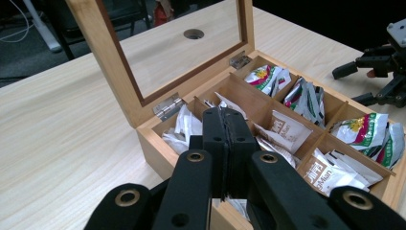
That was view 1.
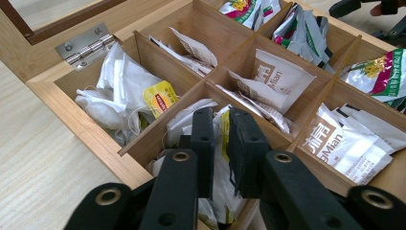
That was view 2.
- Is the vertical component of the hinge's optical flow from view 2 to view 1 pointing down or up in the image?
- down
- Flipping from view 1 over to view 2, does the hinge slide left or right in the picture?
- left
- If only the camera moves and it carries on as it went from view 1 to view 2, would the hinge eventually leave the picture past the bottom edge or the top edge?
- the top edge
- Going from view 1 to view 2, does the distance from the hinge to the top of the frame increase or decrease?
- decrease
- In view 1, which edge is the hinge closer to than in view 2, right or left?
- right
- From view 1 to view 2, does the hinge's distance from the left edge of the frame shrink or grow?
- shrink
